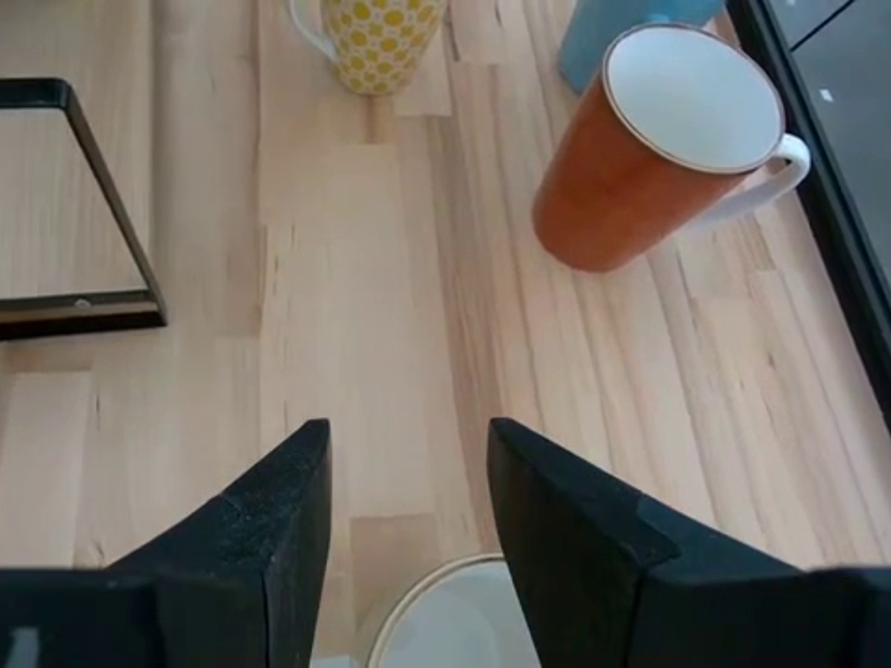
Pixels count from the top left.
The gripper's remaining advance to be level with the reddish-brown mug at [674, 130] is 21.0 centimetres.
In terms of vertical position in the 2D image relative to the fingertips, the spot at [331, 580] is further down.
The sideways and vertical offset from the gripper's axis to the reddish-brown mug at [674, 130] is 13.8 centimetres to the right and 4.7 centimetres up.
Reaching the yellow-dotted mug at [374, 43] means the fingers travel 0.6 centimetres to the left, 9.5 centimetres up and 31.5 centimetres forward.
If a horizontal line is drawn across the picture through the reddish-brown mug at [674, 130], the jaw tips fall below it.
